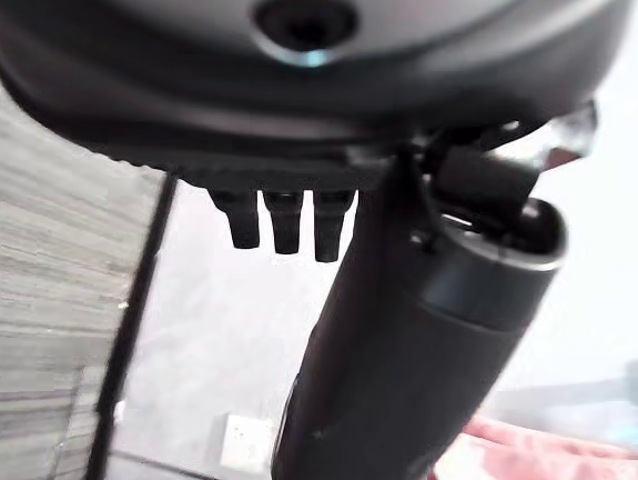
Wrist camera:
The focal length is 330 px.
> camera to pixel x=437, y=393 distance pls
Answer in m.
Around 0.068 metres.
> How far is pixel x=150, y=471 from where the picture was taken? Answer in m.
Roughly 0.687 metres from the viewpoint.
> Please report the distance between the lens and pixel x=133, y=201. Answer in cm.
I'd say 83.8 centimetres.
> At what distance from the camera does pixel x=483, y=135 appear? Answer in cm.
Depth: 5.2 centimetres.
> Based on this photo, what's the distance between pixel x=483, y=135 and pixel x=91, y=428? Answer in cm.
Looks like 94.0 centimetres.
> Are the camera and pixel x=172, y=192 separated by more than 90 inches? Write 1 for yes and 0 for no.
0
